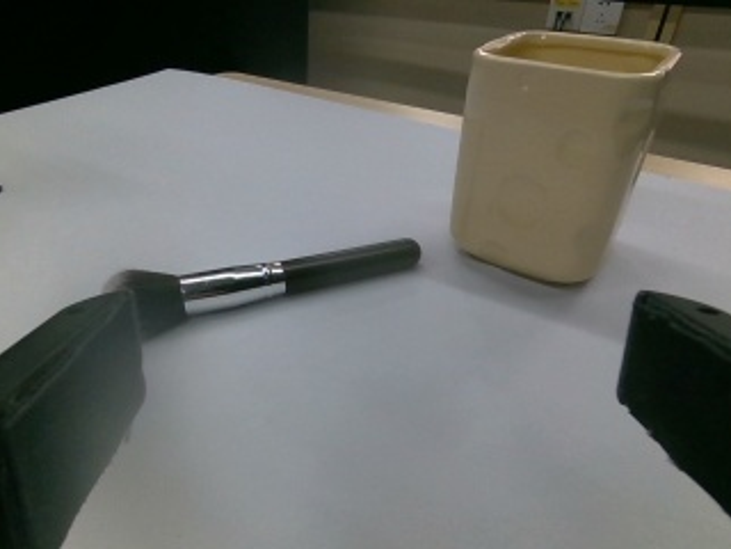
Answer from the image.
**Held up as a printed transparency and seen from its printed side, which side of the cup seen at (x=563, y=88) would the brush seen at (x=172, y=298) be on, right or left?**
left

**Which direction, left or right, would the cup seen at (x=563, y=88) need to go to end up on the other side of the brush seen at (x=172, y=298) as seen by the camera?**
left

